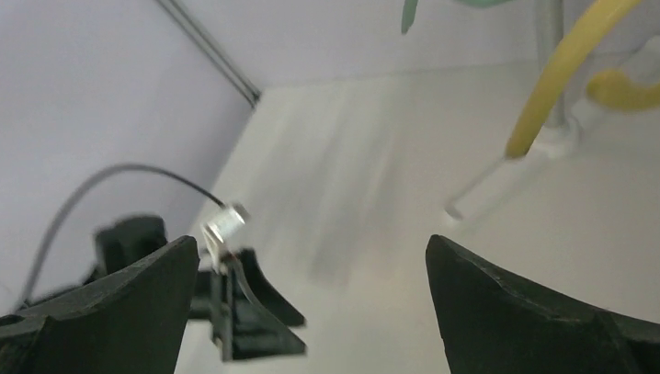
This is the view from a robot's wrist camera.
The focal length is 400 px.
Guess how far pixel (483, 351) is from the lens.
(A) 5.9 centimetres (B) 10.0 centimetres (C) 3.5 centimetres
B
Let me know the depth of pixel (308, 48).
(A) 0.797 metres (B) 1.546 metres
A
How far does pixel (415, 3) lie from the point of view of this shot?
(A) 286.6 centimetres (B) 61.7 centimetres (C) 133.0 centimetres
B
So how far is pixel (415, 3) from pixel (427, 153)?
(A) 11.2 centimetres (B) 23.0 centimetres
B
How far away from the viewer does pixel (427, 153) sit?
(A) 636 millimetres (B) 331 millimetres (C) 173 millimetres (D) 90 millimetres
A
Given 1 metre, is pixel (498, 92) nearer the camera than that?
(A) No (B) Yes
B
